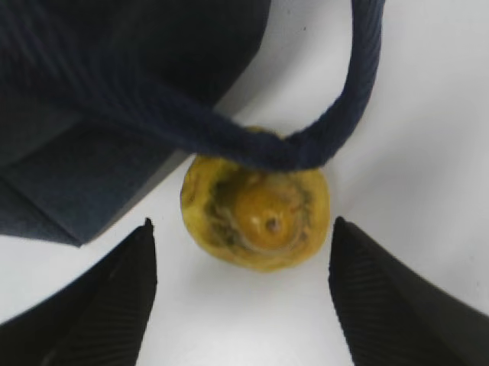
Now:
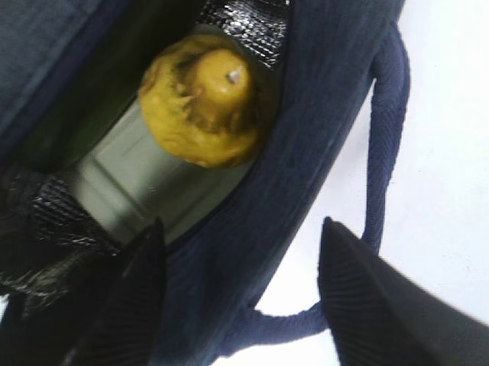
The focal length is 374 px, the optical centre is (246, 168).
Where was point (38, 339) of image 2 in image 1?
on the gripper
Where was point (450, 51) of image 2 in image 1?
out of view
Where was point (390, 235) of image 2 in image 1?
out of view
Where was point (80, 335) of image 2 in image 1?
on the gripper
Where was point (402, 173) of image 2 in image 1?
out of view
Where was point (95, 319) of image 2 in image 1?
on the gripper
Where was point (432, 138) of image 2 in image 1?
out of view
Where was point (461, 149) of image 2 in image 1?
out of view
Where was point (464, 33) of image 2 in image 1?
out of view
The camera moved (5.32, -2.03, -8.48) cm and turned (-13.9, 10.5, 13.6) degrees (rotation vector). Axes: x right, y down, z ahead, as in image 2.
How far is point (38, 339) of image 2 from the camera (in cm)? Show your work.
Same point in image 1: it moves with the camera, so can't triangulate
Depth ≈ 6.3 cm
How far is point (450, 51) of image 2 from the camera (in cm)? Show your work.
Same point in image 1: out of view, so can't triangulate
Depth ≈ 32.0 cm
